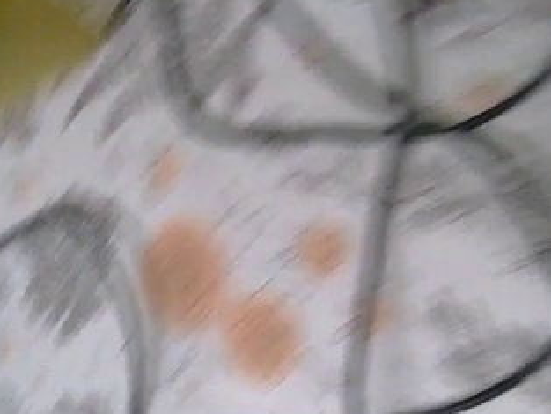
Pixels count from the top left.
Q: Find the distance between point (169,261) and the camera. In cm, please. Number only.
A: 25.6
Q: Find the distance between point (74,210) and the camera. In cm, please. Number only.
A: 28.4
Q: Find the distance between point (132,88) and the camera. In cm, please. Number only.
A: 27.6
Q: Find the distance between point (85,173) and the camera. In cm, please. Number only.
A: 28.3
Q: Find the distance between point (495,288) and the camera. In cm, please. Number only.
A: 19.6
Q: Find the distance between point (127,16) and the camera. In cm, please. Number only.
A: 28.2
